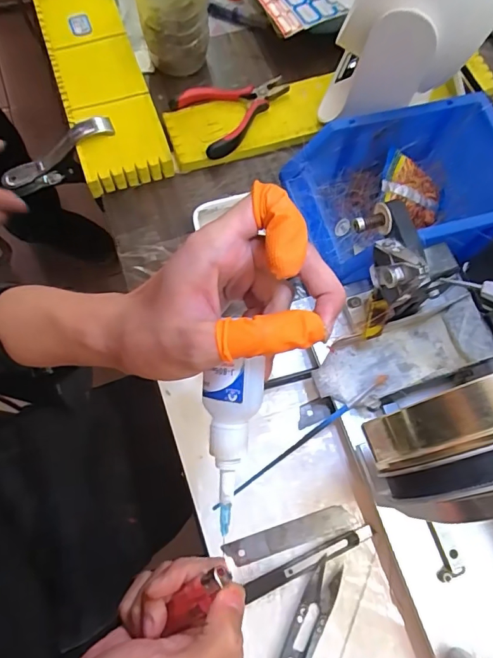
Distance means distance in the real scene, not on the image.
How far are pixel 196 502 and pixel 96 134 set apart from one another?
0.339 metres

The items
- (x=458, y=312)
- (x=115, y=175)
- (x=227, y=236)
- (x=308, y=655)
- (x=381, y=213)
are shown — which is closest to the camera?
(x=227, y=236)

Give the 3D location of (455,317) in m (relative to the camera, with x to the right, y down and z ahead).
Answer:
(0.166, -0.009, 0.348)

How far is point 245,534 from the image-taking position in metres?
0.334

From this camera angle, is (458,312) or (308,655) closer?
(308,655)

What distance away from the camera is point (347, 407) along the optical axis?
1.122 ft

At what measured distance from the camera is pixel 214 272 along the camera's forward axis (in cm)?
21.7

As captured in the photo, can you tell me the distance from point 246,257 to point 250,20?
42.4 cm

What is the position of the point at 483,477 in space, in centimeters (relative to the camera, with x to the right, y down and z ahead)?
(9.2, 5.7, 16.8)

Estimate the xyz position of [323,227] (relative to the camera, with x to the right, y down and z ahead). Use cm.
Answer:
(6.5, -8.2, 36.6)

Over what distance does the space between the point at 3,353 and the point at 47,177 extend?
0.812ft

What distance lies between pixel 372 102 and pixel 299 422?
0.883 feet

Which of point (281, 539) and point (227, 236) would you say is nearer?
point (227, 236)

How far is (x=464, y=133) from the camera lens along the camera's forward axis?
0.391 m

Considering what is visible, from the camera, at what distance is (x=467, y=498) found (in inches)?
7.26

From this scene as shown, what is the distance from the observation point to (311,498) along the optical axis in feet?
1.127

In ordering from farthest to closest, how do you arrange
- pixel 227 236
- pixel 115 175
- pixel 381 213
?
pixel 115 175, pixel 381 213, pixel 227 236

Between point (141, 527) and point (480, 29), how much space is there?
0.496 metres

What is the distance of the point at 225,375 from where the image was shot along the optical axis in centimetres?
23.6

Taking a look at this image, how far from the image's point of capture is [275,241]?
20.9 cm

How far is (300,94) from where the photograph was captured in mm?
459

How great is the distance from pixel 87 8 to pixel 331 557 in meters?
0.573

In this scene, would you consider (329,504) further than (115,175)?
No
